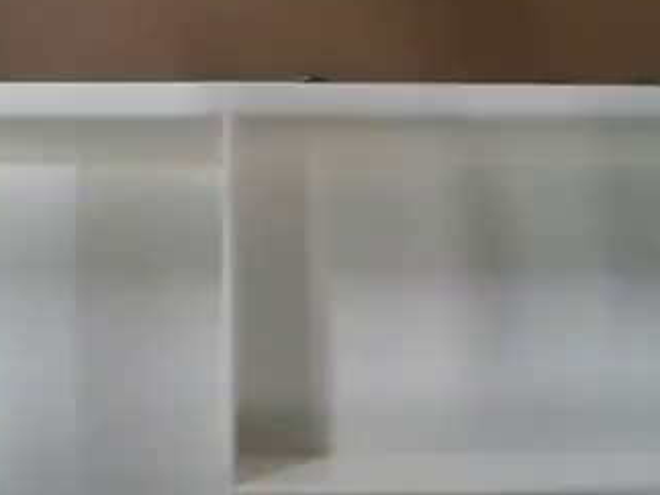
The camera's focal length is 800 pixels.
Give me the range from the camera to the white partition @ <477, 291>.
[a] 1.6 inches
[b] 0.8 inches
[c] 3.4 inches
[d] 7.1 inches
d
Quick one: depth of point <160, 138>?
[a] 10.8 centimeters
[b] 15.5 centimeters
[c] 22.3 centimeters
b
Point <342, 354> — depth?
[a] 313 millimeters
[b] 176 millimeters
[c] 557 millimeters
b
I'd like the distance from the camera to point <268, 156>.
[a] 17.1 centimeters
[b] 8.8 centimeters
a
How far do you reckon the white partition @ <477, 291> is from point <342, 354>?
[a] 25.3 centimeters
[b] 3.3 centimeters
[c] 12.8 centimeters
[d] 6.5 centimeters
b
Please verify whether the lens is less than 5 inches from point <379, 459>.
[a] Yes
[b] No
b
